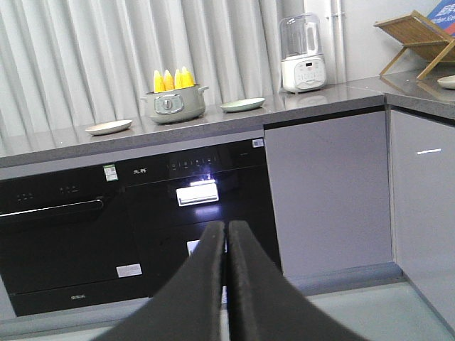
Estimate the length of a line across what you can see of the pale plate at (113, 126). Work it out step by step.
True size ~ 17.8 cm
Edge pixels: (88, 132), (131, 123)
Size in the image = sqrt((131 - 88)**2 + (132 - 123)**2) = 44 px
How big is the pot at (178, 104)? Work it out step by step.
True size ~ 24.7 cm
Edge pixels: (146, 110), (203, 100)
Size in the image = sqrt((203 - 146)**2 + (110 - 100)**2) = 58 px
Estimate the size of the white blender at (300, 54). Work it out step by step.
True size ~ 35.8 cm
Edge pixels: (295, 16), (306, 90)
Size in the image = sqrt((306 - 295)**2 + (90 - 16)**2) = 75 px
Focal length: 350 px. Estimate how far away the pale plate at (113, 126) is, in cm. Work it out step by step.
Depth = focal length * true size / size in the image = 350 * 17.8 / 44 = 141.6 cm
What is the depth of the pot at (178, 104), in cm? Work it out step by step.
Depth = focal length * true size / size in the image = 350 * 24.7 / 58 = 149.1 cm
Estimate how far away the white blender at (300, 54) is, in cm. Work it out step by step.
Depth = focal length * true size / size in the image = 350 * 35.8 / 75 = 167.1 cm
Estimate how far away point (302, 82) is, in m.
1.712
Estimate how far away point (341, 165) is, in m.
1.389
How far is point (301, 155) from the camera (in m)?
1.377
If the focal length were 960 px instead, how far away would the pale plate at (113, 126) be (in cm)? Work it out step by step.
Depth = focal length * true size / size in the image = 960 * 17.8 / 44 = 388.4 cm
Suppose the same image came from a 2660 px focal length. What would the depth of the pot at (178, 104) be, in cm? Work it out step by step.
Depth = focal length * true size / size in the image = 2660 * 24.7 / 58 = 1132.8 cm
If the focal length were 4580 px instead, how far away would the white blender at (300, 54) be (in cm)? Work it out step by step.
Depth = focal length * true size / size in the image = 4580 * 35.8 / 75 = 2186.2 cm
